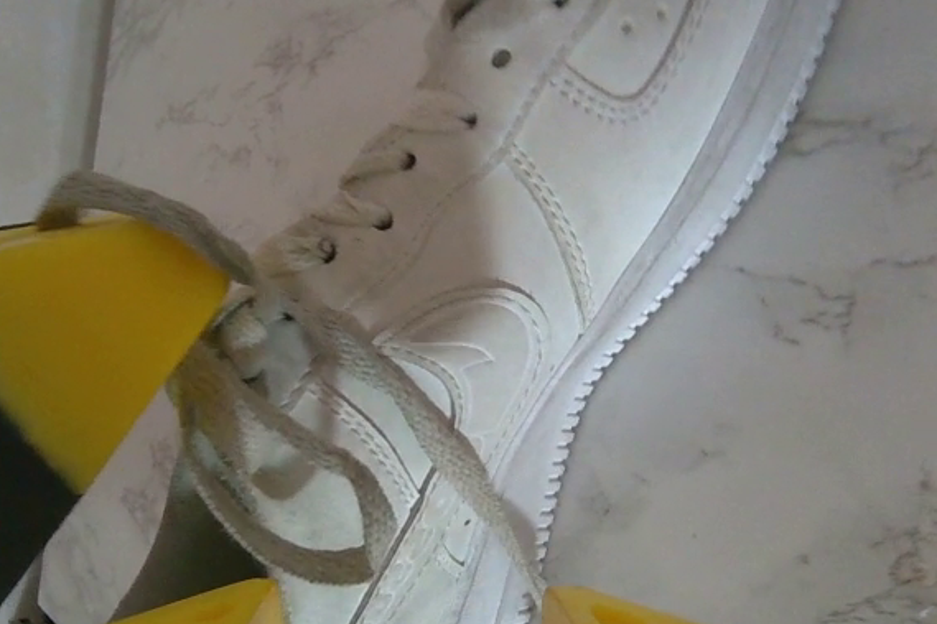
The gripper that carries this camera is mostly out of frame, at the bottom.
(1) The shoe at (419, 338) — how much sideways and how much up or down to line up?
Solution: right 0.1 cm / up 2.4 cm
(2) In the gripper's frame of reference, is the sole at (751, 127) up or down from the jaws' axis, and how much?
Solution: up 6.1 cm
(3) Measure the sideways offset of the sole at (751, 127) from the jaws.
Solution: right 7.4 cm
